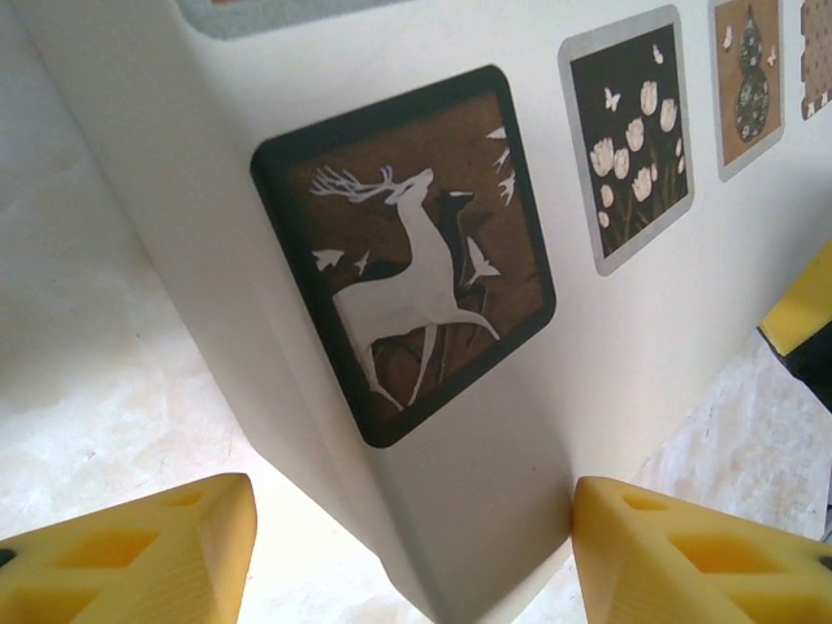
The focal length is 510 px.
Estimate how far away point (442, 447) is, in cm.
7.2
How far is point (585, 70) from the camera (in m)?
0.080
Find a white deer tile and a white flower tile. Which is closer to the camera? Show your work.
White deer tile: pixel (403, 254), depth ≈ 6.3 cm
White flower tile: pixel (631, 137), depth ≈ 9.0 cm
Compare the depths: 6.3 < 9.0
Closer: white deer tile
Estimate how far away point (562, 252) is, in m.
0.082
